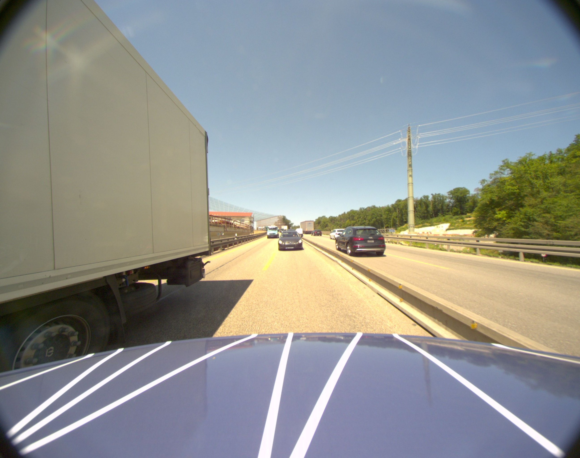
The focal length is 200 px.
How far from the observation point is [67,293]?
182 cm

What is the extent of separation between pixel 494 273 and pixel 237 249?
16424mm

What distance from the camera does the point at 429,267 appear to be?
26.9 feet

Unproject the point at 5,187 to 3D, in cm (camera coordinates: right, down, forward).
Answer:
(-202, -31, 144)

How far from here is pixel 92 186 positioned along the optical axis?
209 cm

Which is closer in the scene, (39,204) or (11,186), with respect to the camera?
(11,186)

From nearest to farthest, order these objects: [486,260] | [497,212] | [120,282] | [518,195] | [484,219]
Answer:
[120,282] → [486,260] → [518,195] → [497,212] → [484,219]

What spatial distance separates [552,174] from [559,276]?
220 ft

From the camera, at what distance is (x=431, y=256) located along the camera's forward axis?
442 inches

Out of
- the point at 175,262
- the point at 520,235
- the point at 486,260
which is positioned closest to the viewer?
the point at 175,262

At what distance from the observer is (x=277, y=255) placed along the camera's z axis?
13.2 metres

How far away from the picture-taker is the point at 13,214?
1483 mm

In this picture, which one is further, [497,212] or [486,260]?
[497,212]

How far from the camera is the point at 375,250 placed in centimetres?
896

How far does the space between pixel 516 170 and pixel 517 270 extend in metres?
56.6

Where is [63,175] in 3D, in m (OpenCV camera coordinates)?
(-2.04, -0.50, 1.83)

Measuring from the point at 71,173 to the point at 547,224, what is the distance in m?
56.2

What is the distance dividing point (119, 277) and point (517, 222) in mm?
61116

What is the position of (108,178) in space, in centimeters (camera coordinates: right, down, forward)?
(-204, -59, 227)

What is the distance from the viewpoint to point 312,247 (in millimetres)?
17767

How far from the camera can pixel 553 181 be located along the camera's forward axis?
3860 cm

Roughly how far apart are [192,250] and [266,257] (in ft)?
26.9
